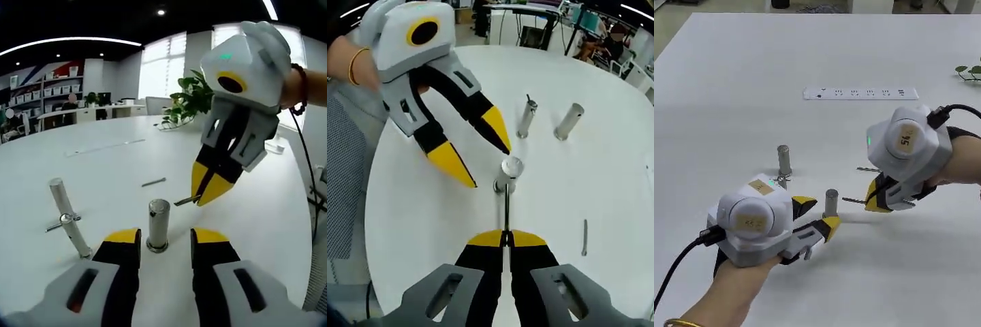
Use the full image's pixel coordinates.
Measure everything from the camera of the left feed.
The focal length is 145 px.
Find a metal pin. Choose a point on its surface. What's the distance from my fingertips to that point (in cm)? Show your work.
Where the fingertips would meet: pixel (166, 233), depth ≈ 11.6 cm
Metal pin: pixel (159, 219), depth ≈ 12.4 cm
Ahead = object depth - fingertip depth = 12.4 - 11.6 = 0.8 cm
Right of the fingertips ≈ -0.7 cm
Down from the fingertips ≈ -1.0 cm
Total distance = √(ahead² + right² + down²) = √(0.8² + (-0.7)² + (-1.0)²) = 1.5 cm
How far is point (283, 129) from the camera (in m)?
1.397
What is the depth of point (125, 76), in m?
4.472
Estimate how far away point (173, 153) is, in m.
0.433
